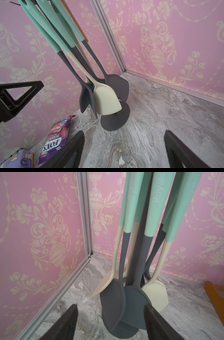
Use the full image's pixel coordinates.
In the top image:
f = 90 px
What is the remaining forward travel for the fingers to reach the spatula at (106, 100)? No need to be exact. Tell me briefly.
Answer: Close to 7 inches.
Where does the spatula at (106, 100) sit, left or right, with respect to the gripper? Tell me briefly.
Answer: Left.
